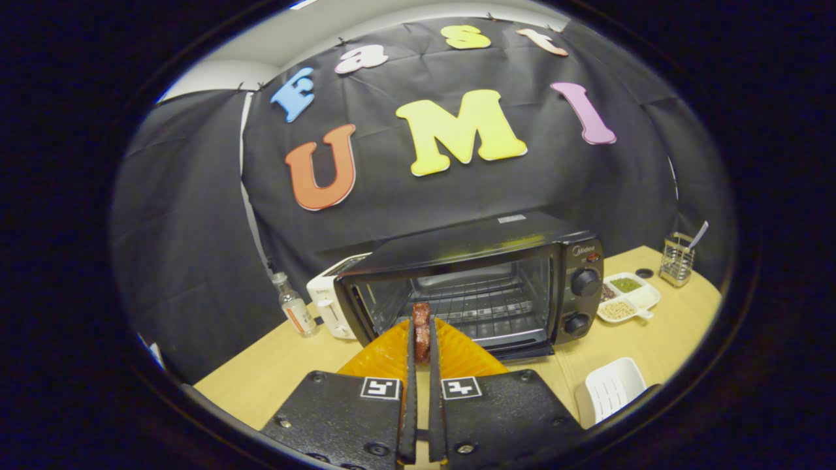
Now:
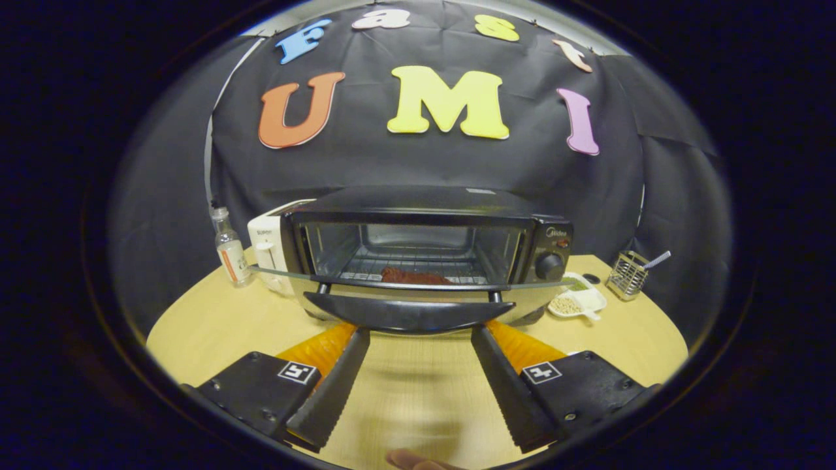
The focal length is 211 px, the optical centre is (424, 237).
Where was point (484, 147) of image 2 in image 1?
[508, 167]
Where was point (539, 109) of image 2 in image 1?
[544, 113]
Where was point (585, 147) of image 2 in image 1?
[602, 137]
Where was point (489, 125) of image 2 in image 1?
[505, 144]
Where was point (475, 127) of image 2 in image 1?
[493, 151]
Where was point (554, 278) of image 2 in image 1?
[590, 292]
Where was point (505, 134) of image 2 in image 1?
[524, 149]
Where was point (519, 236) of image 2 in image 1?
[548, 261]
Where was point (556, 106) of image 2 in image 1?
[558, 103]
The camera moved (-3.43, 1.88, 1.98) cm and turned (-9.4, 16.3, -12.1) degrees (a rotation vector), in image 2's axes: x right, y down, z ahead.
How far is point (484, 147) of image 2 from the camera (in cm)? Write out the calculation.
In image 1: (508, 167)
Lens distortion: too large to triangulate
Estimated depth ≈ 53.6 cm
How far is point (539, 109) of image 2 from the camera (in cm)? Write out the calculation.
In image 1: (544, 113)
Lens distortion: too large to triangulate
Estimated depth ≈ 47.8 cm
